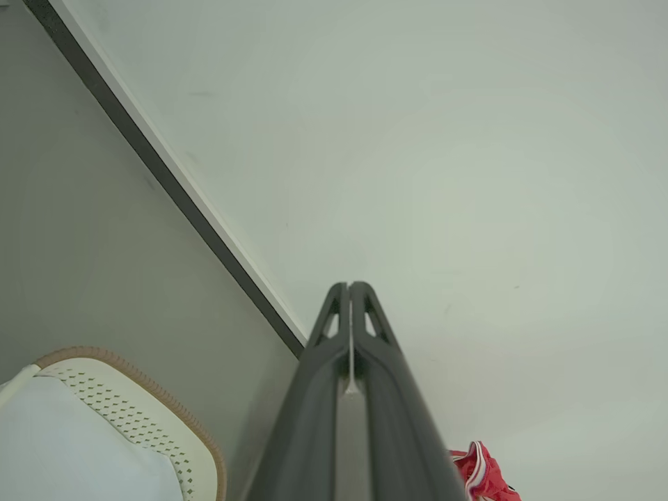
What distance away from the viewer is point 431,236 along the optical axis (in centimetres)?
69.0

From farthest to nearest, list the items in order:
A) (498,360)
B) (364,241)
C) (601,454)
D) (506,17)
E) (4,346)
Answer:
(601,454) > (498,360) > (364,241) > (506,17) > (4,346)

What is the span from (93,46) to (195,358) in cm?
56.9

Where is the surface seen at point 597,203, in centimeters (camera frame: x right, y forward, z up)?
(48.5, 60.7, 8.7)

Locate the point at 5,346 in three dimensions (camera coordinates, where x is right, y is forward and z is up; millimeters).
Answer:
(-391, 391, -114)

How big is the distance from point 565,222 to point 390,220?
0.331 m

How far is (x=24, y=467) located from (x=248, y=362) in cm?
45.9

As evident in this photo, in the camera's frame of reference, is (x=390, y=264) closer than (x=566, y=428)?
Yes

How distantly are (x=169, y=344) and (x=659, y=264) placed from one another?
3.160ft

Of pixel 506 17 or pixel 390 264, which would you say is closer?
pixel 506 17

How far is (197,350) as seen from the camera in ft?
2.142

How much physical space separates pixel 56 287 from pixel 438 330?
749mm

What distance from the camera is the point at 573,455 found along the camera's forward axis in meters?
1.043

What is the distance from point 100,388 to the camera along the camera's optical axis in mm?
385

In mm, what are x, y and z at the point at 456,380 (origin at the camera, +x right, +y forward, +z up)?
(341, 916, -360)

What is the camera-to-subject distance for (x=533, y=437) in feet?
3.339

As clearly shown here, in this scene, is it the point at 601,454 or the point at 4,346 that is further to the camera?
the point at 601,454

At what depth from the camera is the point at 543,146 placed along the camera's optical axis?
570mm

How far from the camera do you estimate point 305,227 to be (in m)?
0.718

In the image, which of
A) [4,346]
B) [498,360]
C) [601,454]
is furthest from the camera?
[601,454]

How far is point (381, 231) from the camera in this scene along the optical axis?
2.292 ft

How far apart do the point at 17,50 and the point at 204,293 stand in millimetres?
498

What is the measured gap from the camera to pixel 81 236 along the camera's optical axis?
0.522m
